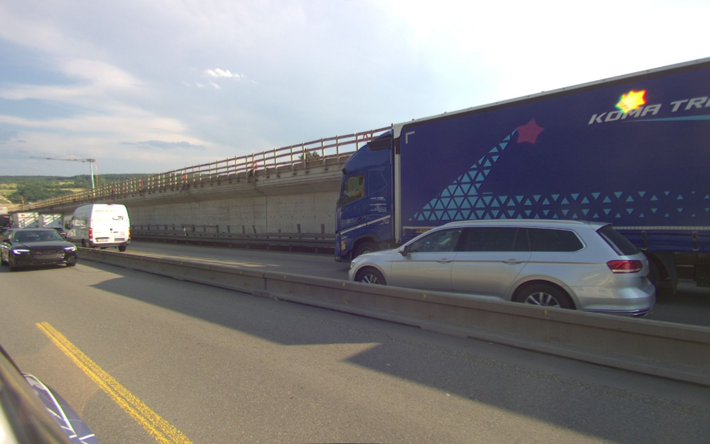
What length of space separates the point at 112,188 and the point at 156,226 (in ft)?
47.8

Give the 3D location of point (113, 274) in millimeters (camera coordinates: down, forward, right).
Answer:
(1637, 11553, -7396)

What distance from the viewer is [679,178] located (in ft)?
20.1

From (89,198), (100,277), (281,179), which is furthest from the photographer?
(89,198)

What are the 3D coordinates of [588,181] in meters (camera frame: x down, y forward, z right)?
(-0.72, 6.96, 4.52)

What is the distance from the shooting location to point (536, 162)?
7556 mm

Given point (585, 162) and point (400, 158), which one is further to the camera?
point (400, 158)

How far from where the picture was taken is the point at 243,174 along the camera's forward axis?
85.6 ft

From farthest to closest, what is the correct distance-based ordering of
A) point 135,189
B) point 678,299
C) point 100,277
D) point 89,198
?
point 89,198 → point 135,189 → point 100,277 → point 678,299

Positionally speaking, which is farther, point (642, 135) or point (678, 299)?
point (642, 135)

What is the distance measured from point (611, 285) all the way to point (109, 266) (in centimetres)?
1555

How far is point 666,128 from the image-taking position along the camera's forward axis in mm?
6226

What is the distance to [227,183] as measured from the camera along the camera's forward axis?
27147 millimetres

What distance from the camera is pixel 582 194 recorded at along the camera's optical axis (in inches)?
276

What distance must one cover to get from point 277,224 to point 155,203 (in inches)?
768

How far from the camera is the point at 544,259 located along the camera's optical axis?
15.3 feet

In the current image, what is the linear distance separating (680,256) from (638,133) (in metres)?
3.52

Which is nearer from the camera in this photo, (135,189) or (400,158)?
(400,158)

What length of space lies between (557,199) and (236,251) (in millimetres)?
16866

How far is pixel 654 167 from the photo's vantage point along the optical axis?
20.8 ft

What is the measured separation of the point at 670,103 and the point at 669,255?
3.76 m

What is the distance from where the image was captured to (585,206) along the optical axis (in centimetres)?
700

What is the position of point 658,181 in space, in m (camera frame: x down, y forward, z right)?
(-0.65, 6.31, 5.29)
